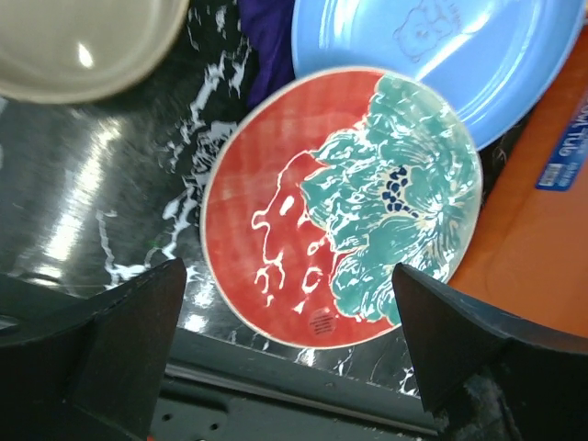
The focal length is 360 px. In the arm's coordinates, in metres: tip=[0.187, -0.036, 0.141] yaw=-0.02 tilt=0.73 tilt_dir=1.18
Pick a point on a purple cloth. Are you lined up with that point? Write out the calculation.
Purple cloth: pixel (266, 18)
Spot straight below the gripper: (244, 222)
Error right in the image ≈ 0.017 m
Error up in the image ≈ 0.134 m
Image right, in the arm's axes = (cos(yaw), sin(yaw)) = (cos(-0.02), sin(-0.02)) = (1.000, -0.020)
Image up, in the arm's axes = (-sin(yaw), cos(yaw)) = (0.020, 1.000)
Move = error right * image right + error up * image up = 0.017 * (1.000, -0.020) + 0.134 * (0.020, 1.000) = (0.020, 0.134) m
Goal = tip + move = (0.187, -0.036) + (0.020, 0.134) = (0.207, 0.098) m
Distance to move = sqrt(0.020^2 + 0.134^2) = 0.135 m
Lined up (within 0.02 m)? 0.135 >= 0.02, so no
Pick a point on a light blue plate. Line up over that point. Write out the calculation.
Light blue plate: pixel (491, 54)
Spot straight below the gripper: (244, 222)
Error right in the image ≈ 0.192 m
Error up in the image ≈ 0.125 m
Image right, in the arm's axes = (cos(yaw), sin(yaw)) = (cos(-0.02), sin(-0.02)) = (1.000, -0.020)
Image up, in the arm's axes = (-sin(yaw), cos(yaw)) = (0.020, 1.000)
Move = error right * image right + error up * image up = 0.192 * (1.000, -0.020) + 0.125 * (0.020, 1.000) = (0.195, 0.121) m
Goal = tip + move = (0.187, -0.036) + (0.195, 0.121) = (0.382, 0.085) m
Distance to move = sqrt(0.195^2 + 0.121^2) = 0.229 m
Already lined up (within 0.02 m)? 0.229 >= 0.02, so no
